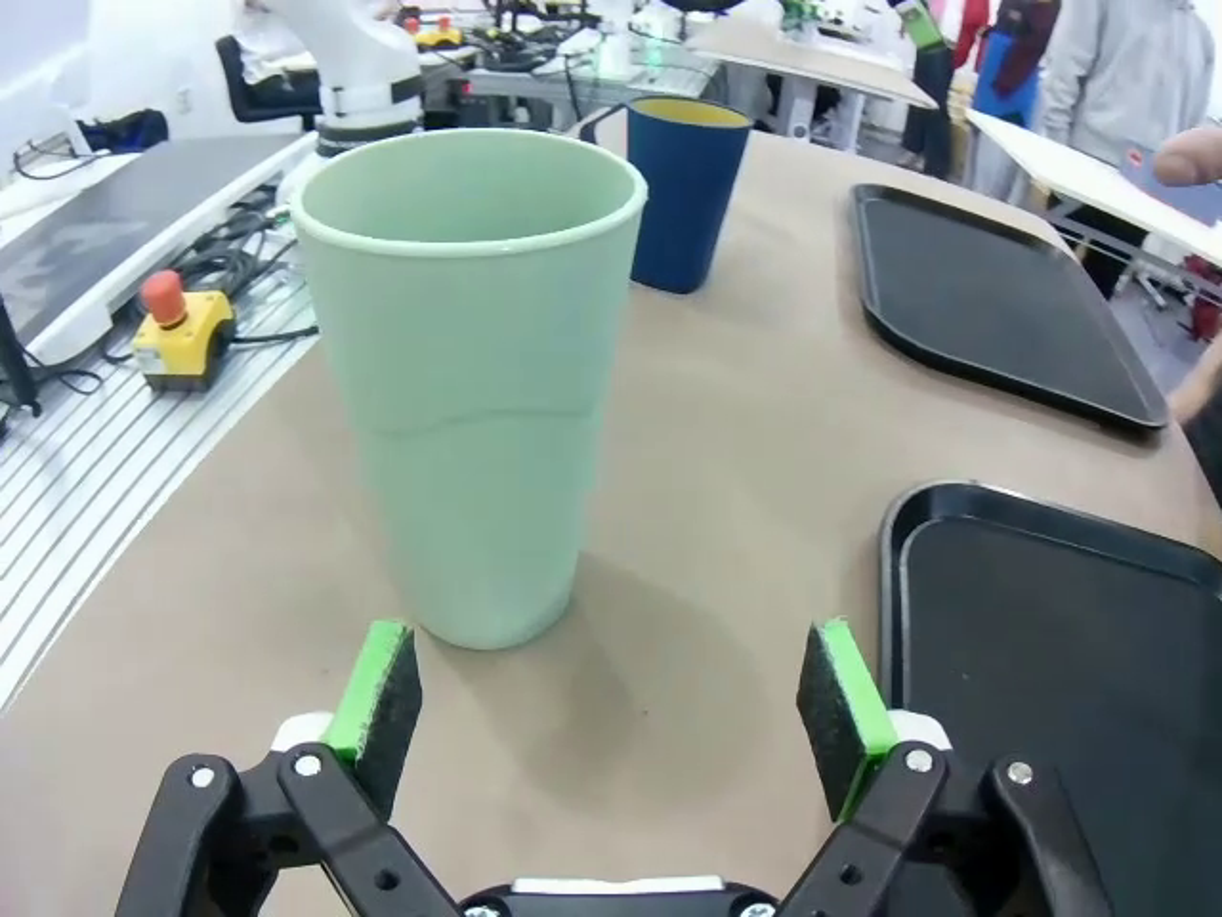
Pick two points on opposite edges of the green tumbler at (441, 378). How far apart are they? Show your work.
Physical span: about 7.3 cm
Edges: (328, 357), (602, 408)
Span in the image = sqrt((602 - 328)^2 + (408 - 357)^2) = 279 px
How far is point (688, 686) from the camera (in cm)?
24.1
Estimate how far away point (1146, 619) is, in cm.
26.9
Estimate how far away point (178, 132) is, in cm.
228.8
